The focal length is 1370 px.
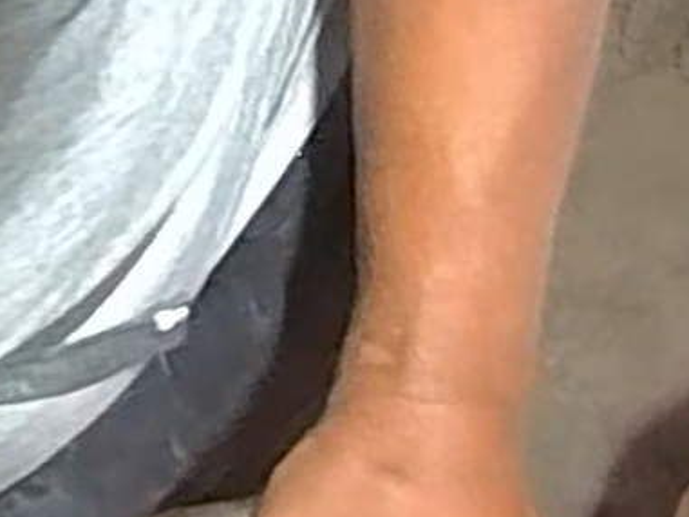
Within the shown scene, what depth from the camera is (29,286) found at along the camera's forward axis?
25.8cm

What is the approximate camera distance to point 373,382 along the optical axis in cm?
35.6

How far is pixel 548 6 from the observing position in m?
0.35

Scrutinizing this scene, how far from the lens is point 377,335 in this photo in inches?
14.10

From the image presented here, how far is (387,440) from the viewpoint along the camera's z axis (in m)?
0.35

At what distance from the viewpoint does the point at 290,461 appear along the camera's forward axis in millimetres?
350

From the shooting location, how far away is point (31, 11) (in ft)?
0.72

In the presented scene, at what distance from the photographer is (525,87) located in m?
0.35
